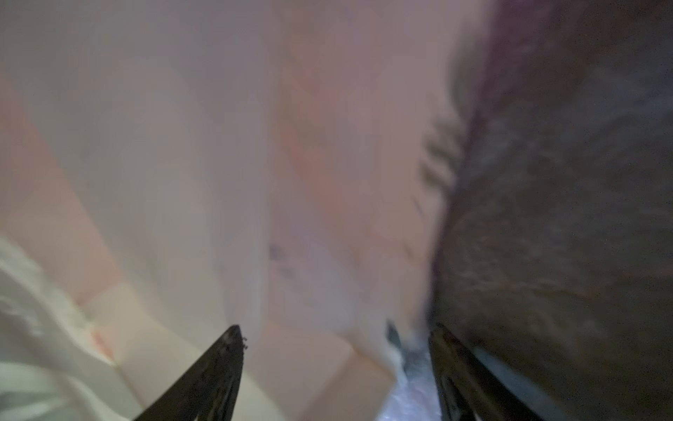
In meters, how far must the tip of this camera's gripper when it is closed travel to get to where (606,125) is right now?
0.10

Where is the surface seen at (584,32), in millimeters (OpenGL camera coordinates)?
(48, 31, -45)

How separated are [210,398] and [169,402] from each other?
0.01m

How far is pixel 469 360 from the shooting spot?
74mm

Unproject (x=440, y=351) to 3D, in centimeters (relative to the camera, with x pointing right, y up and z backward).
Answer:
(3.8, -4.8, -8.4)

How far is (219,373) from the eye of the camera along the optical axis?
7.9 centimetres

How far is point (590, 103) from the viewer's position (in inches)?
1.81

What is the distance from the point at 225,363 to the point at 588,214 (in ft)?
0.36

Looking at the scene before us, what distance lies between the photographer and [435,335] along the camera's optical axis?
0.286 ft

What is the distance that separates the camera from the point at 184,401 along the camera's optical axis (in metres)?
0.06

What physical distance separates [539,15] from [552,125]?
0.02m

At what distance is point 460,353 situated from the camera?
77 mm

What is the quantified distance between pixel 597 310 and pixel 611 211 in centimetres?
2.0

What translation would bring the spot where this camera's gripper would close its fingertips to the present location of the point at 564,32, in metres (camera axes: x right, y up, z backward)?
(0.046, 0.083, 0.048)

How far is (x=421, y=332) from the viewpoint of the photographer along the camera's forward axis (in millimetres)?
97

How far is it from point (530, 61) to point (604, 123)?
0.02 m

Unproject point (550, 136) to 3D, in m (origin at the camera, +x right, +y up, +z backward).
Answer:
(0.049, 0.015, -0.052)

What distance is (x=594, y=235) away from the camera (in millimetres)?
49

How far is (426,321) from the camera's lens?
0.09 meters
